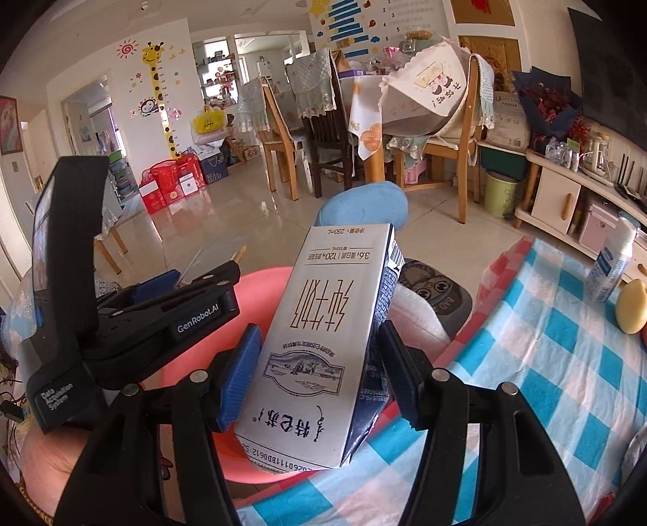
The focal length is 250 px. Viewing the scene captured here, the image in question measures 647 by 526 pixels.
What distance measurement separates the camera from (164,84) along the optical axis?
191.8 centimetres

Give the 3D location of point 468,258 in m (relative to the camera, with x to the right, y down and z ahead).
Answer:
(0.679, -0.025, 0.982)

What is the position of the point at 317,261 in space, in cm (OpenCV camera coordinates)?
(-0.1, -0.1, 13.3)

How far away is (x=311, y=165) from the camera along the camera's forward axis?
1576 millimetres

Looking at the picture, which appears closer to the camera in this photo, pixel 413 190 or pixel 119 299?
pixel 119 299

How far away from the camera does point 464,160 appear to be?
0.99 metres

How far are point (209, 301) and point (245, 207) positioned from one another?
1.81 m

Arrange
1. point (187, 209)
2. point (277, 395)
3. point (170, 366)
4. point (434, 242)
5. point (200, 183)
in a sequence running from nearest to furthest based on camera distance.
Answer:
point (277, 395) → point (170, 366) → point (434, 242) → point (187, 209) → point (200, 183)

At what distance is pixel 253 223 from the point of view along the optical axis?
1544 millimetres

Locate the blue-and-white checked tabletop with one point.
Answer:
[557,356]

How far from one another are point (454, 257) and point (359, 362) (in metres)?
1.10

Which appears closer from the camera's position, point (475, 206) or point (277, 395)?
point (277, 395)

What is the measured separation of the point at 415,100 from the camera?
0.82 metres

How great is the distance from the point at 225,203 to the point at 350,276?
6.864ft

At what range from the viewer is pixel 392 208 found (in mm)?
555

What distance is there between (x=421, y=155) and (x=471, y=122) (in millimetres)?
336

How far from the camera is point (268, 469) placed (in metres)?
0.08

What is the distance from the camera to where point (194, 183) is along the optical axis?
7.929ft
